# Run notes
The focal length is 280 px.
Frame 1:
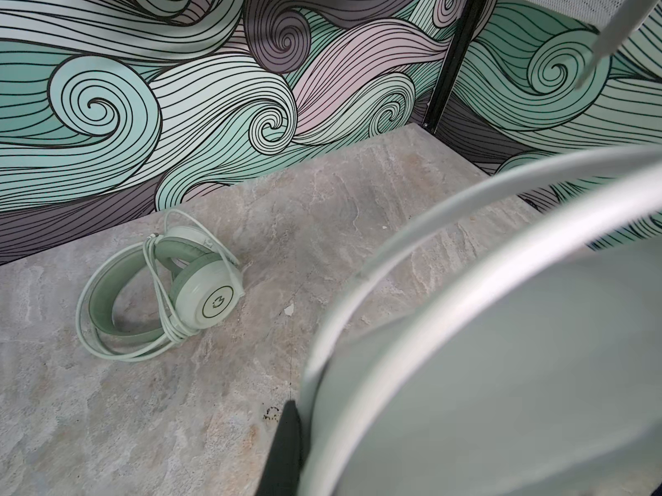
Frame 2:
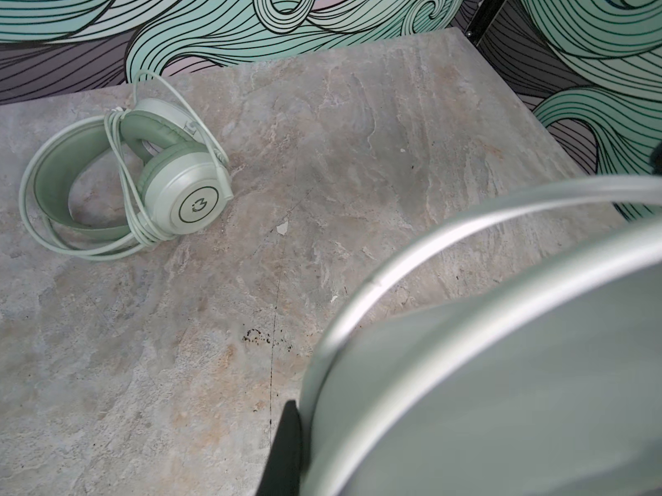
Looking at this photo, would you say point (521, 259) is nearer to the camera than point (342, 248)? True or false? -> false
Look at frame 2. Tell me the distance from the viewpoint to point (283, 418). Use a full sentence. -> Measured from the camera, point (283, 418) is 80 mm away.
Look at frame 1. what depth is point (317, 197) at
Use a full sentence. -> Point (317, 197) lies at roughly 601 mm from the camera.
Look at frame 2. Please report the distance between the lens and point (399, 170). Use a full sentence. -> The camera depth at point (399, 170) is 470 mm.
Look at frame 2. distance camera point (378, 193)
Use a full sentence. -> The camera sees point (378, 193) at a depth of 441 mm.
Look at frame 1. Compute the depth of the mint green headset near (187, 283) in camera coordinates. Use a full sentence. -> The photo places the mint green headset near (187, 283) at a depth of 339 mm.
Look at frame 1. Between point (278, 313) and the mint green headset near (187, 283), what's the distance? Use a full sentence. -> The estimated distance from the mint green headset near (187, 283) to point (278, 313) is 148 mm.
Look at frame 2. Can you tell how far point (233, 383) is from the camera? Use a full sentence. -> The z-distance from the camera to point (233, 383) is 294 mm.
